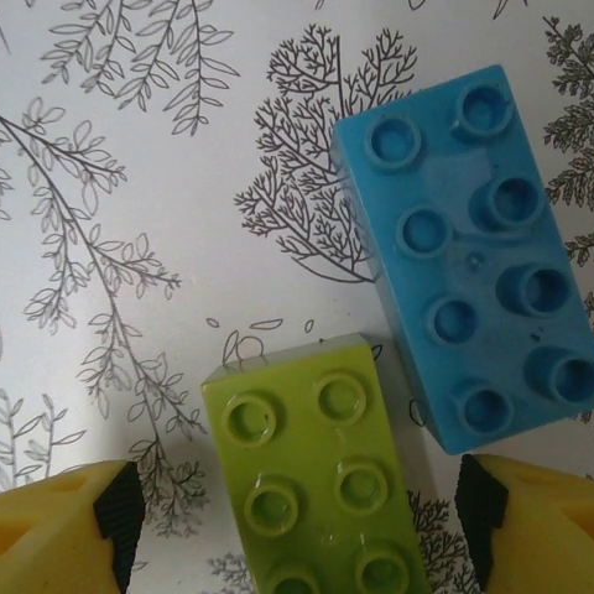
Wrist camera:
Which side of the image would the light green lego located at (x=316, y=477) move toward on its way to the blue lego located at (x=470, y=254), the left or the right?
right
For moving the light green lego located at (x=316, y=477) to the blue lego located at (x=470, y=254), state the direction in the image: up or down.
up
